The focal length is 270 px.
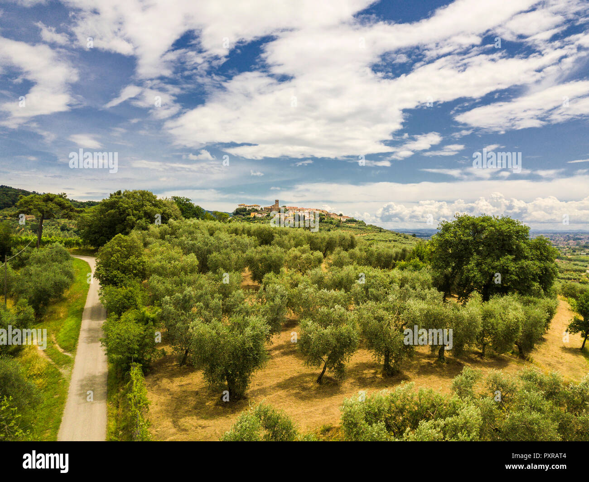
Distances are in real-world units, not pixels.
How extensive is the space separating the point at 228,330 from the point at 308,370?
10794 millimetres

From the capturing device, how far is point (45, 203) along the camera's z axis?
71188 millimetres

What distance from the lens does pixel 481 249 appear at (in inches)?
1649

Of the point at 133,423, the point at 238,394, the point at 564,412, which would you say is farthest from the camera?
the point at 238,394

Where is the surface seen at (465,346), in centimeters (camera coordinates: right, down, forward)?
(1858, 1152, 2969)

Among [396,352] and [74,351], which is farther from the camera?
[74,351]

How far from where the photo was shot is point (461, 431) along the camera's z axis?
45.1ft

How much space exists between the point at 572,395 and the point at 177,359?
34.4 m

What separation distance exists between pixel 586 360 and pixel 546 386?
24.8 m

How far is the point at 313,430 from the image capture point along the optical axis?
1889 cm

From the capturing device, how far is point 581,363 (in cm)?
3112

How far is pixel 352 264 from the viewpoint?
59.1 metres

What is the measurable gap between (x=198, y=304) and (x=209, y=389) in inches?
373

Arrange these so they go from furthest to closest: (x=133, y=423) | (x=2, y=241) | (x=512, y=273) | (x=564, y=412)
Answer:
(x=2, y=241) > (x=512, y=273) > (x=133, y=423) > (x=564, y=412)

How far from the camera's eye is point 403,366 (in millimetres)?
28172

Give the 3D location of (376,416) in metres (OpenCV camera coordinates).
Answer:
(4.66, 10.00, 15.53)

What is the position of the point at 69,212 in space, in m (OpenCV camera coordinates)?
(-62.20, -7.96, 75.38)

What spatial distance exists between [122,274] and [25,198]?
179 feet

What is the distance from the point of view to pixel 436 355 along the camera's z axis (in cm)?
3056

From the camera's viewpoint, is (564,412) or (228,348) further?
(228,348)

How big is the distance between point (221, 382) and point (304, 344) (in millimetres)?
7869

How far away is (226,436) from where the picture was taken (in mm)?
13594

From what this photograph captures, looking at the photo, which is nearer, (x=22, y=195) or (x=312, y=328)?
(x=312, y=328)
